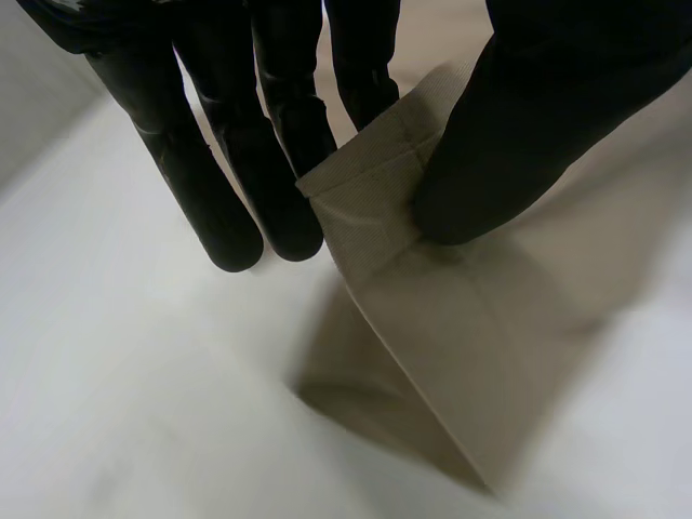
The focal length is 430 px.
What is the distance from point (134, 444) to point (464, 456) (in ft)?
0.663

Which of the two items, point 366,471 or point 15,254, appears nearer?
point 366,471

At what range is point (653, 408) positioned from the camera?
181 mm

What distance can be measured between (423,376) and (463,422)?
28 mm

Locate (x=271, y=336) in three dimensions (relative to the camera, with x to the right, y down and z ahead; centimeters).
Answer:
(-4.8, 4.7, 27.0)

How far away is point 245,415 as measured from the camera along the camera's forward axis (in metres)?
0.246

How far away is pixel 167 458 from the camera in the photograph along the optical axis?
25.0 cm

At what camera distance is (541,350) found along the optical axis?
0.680ft

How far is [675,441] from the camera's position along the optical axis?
6.74 inches

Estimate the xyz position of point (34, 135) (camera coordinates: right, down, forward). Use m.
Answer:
(-0.474, -0.193, 0.637)

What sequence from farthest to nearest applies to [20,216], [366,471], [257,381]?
[20,216] > [257,381] > [366,471]

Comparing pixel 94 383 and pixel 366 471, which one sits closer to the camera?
pixel 366 471

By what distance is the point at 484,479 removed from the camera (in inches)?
7.28

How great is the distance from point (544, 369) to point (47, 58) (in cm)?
76.3

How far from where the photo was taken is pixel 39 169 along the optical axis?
0.615 m

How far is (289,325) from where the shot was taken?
270 mm

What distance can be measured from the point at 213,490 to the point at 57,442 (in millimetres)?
143

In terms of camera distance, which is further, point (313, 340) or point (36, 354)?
point (36, 354)

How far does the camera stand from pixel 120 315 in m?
0.344

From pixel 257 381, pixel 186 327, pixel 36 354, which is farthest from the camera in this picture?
pixel 36 354

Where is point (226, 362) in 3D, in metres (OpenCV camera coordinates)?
(-0.078, 0.064, 0.273)

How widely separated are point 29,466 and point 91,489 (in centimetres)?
6.8

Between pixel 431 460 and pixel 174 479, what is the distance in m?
0.149
